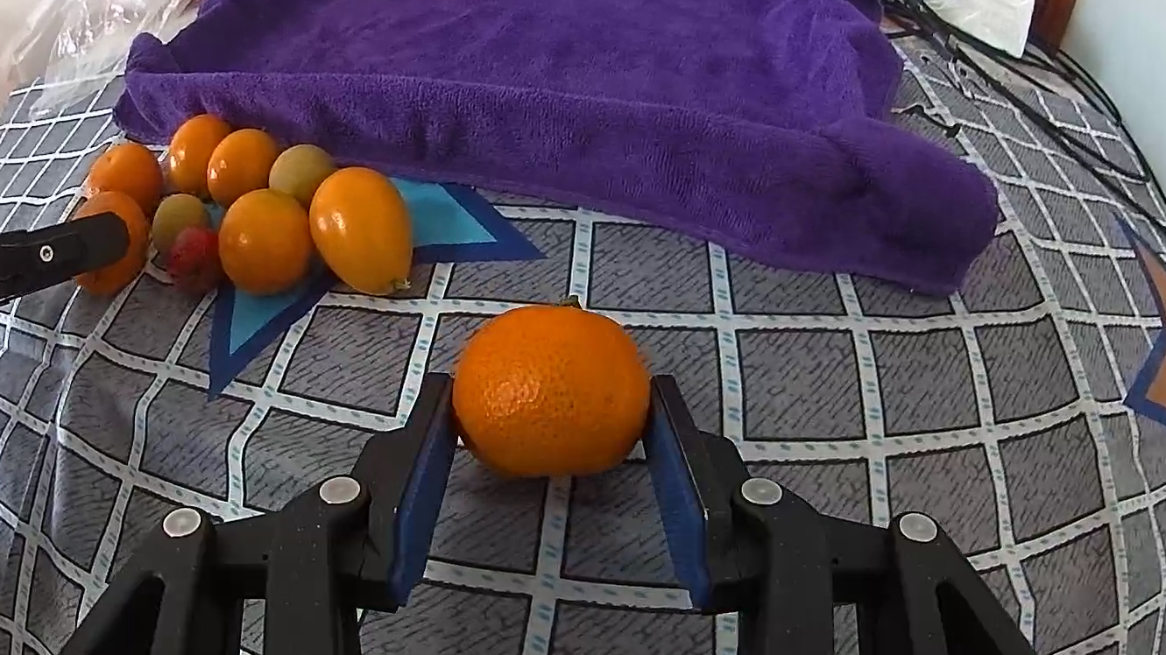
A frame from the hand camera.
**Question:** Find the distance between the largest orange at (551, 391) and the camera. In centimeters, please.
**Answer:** 9.7 centimeters

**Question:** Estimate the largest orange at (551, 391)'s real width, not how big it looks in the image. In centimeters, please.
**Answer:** 3.9 centimeters

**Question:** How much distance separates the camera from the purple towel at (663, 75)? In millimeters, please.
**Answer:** 224 millimeters

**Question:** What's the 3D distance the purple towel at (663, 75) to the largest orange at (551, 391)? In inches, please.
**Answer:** 6.7 inches

